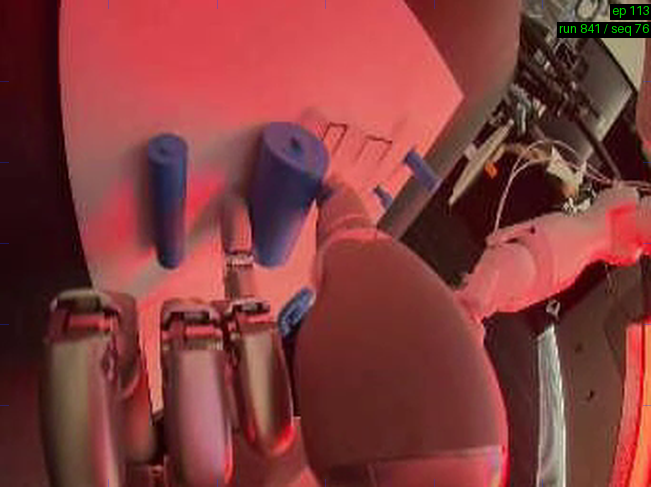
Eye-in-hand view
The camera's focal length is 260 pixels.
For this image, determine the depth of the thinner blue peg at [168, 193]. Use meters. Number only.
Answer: 0.084
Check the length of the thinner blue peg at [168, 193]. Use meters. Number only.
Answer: 0.050
